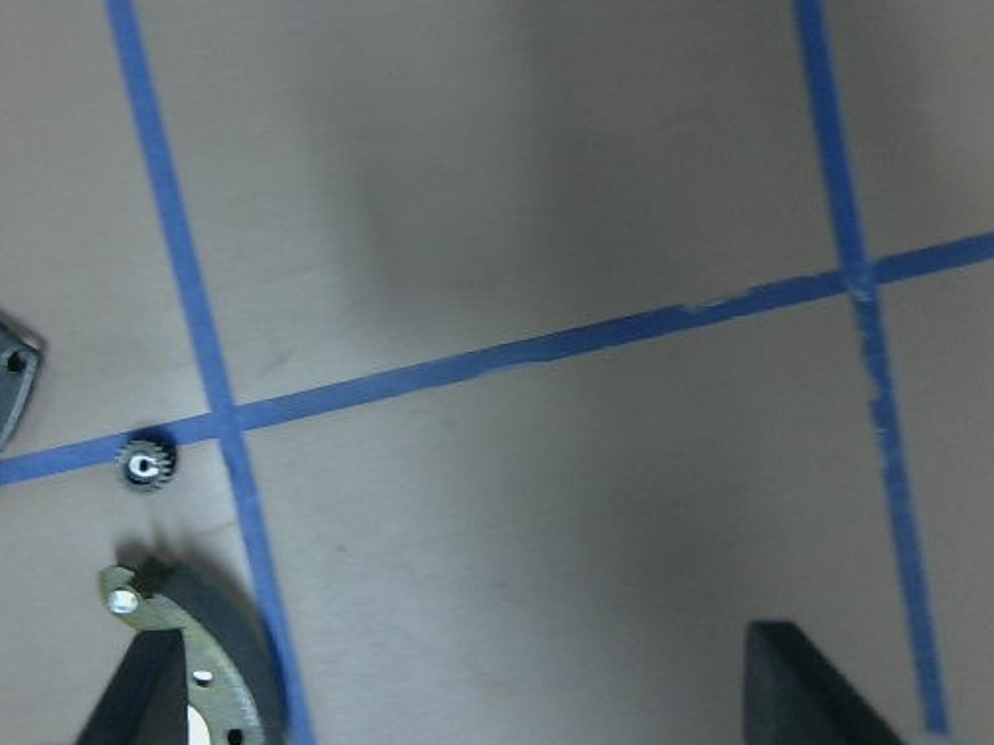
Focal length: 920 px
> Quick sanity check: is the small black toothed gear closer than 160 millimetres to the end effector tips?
no
